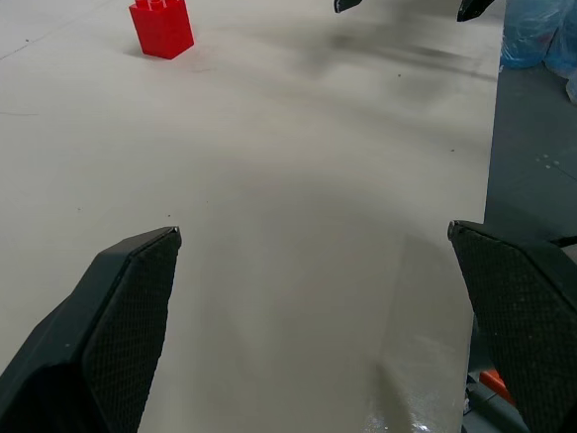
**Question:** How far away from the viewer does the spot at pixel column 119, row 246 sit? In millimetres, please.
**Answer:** around 82mm

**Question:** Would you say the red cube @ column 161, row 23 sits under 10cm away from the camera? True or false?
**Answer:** false

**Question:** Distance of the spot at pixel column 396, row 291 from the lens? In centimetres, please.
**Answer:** around 15.9cm

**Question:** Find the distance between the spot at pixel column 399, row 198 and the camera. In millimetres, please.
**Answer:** around 196mm

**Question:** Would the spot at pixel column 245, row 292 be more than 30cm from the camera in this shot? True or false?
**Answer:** false

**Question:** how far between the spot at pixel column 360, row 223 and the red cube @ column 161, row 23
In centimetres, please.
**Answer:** around 22.1cm

